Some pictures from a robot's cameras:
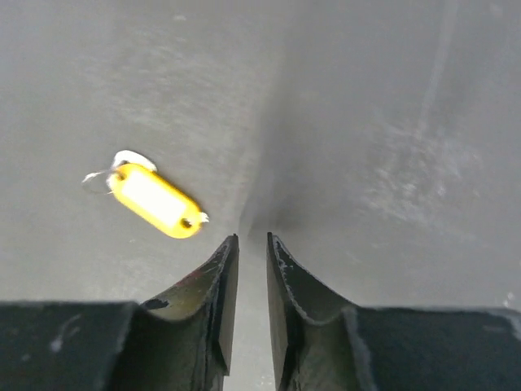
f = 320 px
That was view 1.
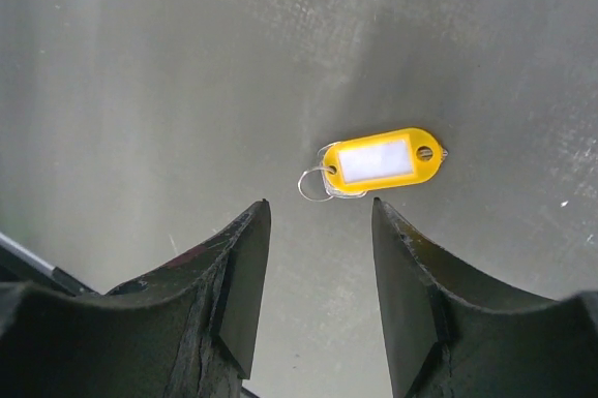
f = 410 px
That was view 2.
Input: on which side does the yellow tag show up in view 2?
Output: right
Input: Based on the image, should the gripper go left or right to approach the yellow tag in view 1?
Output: left
